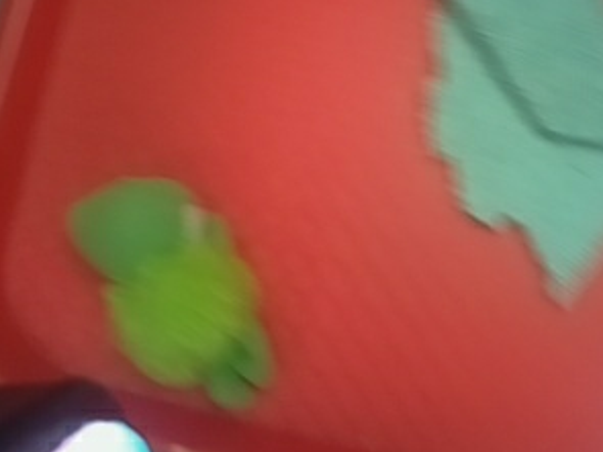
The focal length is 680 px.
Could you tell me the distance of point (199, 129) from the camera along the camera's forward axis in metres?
0.230

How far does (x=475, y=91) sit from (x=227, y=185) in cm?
8.7

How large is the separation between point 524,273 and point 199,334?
0.334 ft

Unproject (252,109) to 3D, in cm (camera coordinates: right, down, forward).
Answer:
(-1.7, -3.9, 22.7)

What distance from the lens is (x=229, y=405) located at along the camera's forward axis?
21.8 centimetres

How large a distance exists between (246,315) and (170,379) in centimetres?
2.7

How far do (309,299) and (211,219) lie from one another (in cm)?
4.1

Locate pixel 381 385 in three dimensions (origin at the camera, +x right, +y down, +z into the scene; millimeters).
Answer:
(25, 51, 218)

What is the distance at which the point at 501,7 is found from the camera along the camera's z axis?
0.210 metres

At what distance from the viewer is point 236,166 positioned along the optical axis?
8.96 inches

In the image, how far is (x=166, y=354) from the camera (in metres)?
0.198

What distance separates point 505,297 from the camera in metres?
0.214

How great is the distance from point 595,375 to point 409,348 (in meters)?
0.060

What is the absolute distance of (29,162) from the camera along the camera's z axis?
0.784ft

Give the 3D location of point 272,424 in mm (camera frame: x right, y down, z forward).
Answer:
(-9, 62, 222)

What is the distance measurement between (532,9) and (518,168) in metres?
0.053

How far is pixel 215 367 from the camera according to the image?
20.3 centimetres

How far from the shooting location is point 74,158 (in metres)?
0.237
